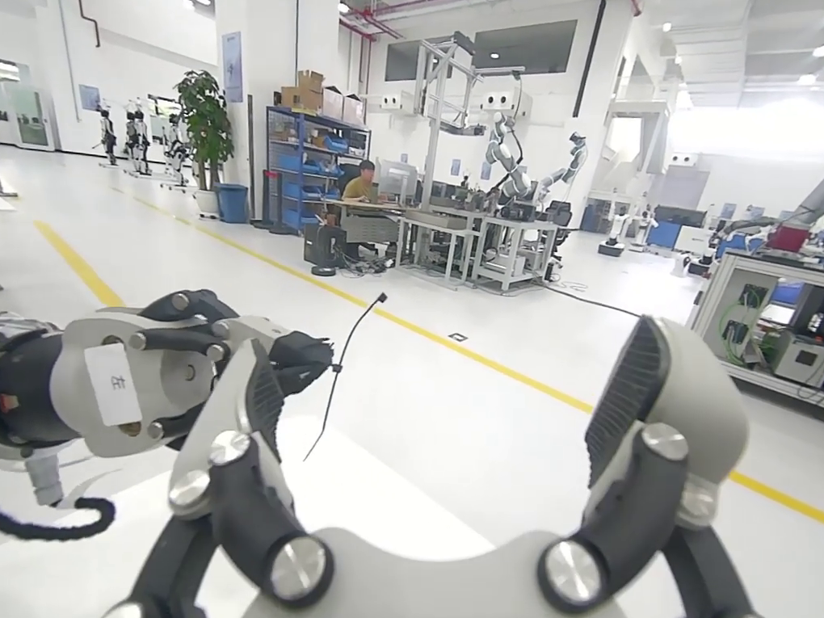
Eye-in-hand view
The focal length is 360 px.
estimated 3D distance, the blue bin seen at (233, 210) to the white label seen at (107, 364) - 18.7 feet
